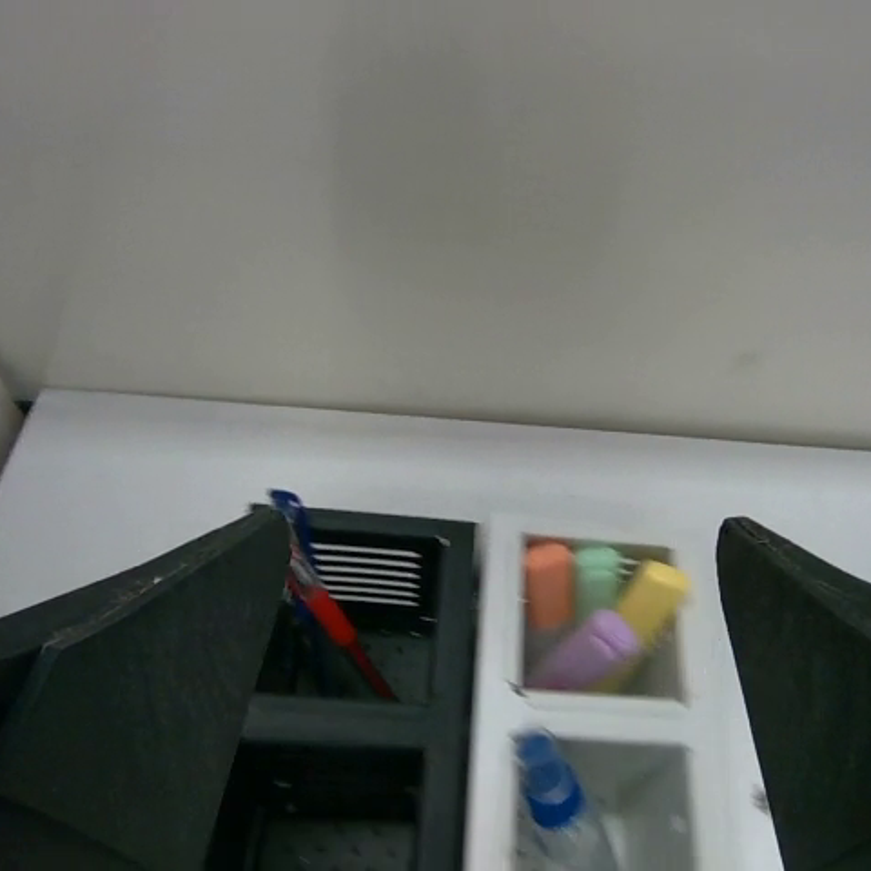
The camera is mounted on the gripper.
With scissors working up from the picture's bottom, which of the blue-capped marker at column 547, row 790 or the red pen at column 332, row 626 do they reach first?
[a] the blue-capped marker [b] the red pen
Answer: [a]
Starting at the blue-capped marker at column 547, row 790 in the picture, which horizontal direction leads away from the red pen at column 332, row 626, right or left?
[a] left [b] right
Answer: [b]
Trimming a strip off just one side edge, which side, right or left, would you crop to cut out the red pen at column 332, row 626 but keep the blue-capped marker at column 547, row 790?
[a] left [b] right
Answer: [a]
